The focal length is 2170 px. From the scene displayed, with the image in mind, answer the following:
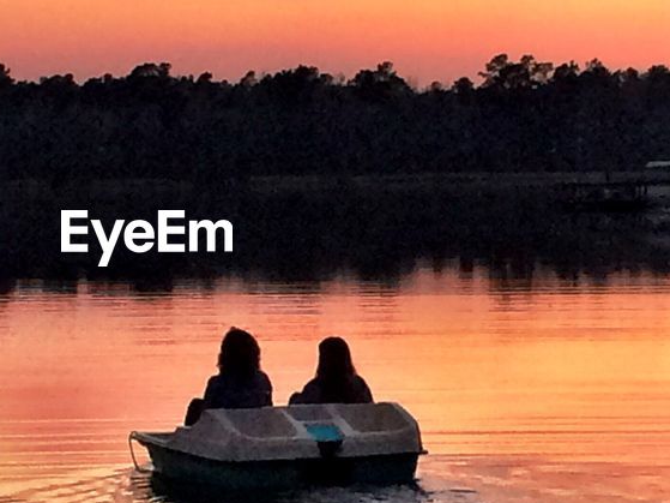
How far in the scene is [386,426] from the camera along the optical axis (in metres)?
23.3

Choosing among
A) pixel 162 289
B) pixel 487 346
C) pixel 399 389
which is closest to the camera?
pixel 399 389

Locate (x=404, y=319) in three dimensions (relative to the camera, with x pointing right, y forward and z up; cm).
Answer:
(168, 5288, -166)

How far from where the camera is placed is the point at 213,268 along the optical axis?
79.8 meters

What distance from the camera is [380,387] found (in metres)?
37.4

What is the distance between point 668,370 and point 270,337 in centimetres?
1129

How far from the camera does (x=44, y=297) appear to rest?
63.4 metres

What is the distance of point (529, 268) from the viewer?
255 feet

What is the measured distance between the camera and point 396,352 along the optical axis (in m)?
44.1

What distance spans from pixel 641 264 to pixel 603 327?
30.5 meters

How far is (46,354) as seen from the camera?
1727 inches

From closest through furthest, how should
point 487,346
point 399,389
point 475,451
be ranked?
1. point 475,451
2. point 399,389
3. point 487,346

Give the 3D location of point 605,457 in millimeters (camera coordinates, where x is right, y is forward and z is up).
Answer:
(3299, 26661, -2513)

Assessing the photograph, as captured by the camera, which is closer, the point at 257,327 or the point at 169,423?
the point at 169,423

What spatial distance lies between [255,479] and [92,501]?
2.01 metres

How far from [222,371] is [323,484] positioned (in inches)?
95.3

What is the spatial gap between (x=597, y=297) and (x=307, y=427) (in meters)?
38.1

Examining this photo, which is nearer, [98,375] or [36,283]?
[98,375]

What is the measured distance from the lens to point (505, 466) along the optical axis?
25844 mm

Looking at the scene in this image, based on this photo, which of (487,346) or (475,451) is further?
(487,346)

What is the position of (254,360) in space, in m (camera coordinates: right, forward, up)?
(-0.90, 24.43, -1.23)

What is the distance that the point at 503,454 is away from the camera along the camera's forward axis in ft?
89.2

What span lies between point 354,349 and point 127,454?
56.0 feet
